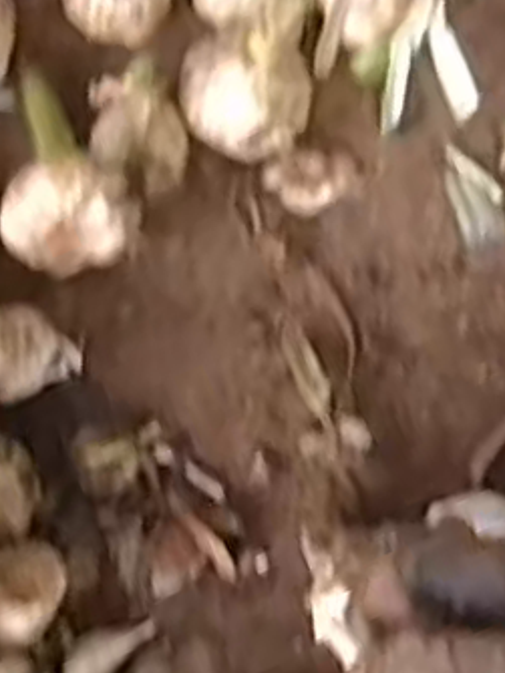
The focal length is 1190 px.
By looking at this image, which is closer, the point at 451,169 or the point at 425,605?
the point at 425,605

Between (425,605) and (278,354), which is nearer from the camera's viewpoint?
(425,605)

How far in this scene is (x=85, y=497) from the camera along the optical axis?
526 mm

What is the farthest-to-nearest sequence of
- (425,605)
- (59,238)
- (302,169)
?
1. (302,169)
2. (59,238)
3. (425,605)

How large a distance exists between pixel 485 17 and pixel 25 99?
0.808 ft

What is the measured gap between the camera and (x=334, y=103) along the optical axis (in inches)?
23.39

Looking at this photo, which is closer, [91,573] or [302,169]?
[91,573]

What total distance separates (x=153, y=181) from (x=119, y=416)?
108 millimetres

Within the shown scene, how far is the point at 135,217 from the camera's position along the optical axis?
0.53 m

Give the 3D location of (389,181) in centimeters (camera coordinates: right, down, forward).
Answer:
(6.7, -7.6, 58.6)

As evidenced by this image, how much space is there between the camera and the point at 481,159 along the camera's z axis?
59.8 cm

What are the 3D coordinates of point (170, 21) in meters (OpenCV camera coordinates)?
(-0.041, -0.156, 0.578)

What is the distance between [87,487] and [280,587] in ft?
0.31

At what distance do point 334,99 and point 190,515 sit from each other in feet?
0.71

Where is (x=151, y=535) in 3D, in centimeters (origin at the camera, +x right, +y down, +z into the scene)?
(-4.4, 8.4, 52.7)

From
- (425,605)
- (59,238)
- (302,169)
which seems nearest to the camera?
(425,605)

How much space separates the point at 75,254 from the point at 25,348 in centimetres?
4.8

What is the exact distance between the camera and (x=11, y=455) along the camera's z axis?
50.3 cm

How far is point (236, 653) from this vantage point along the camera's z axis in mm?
525

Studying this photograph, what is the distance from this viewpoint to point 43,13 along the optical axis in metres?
0.57

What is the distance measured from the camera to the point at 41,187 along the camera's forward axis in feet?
1.65

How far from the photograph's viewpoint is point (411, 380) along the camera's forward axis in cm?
56.1

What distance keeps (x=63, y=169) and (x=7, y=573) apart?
6.51 inches
